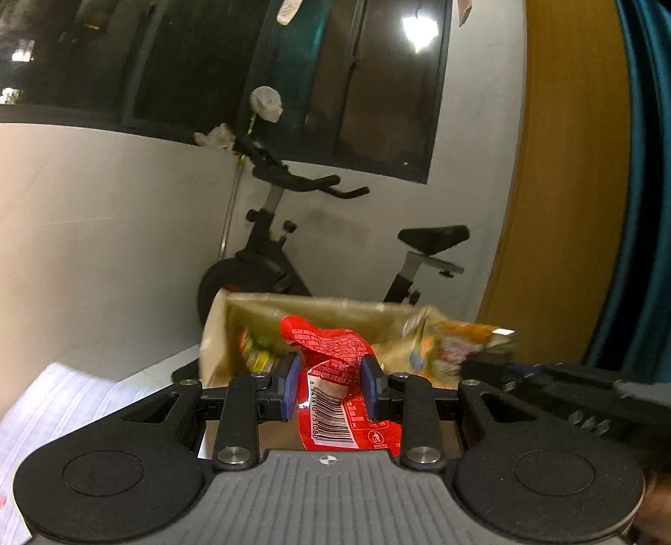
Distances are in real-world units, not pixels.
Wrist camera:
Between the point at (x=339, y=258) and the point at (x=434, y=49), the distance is 47 inches.
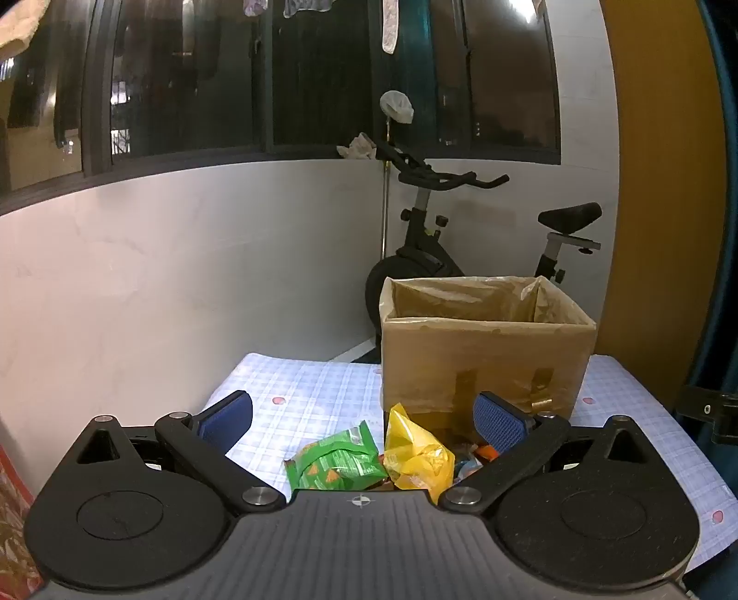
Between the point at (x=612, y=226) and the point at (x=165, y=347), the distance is 71 inches.
